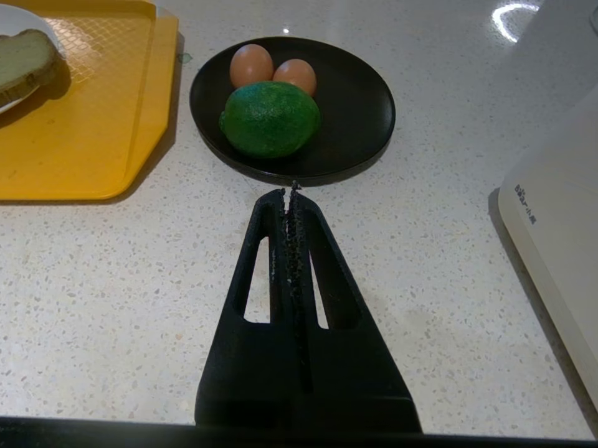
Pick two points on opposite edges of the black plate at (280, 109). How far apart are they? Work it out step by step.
Physical size ≈ 19.8 cm
Edges: (190, 103), (394, 117)
Size in pixels = √((394 − 190)² + (117 − 103)²) = 204 px
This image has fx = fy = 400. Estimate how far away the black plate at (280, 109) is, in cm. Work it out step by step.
Distance from the camera = focal length × physical size / size in pixels = 400 × 19.8 / 204 = 38.8 cm
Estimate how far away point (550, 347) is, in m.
0.294
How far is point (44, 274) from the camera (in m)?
0.304
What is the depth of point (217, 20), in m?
0.487
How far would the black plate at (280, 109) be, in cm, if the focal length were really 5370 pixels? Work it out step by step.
Distance from the camera = focal length × physical size / size in pixels = 5370 × 19.8 / 204 = 521.2 cm
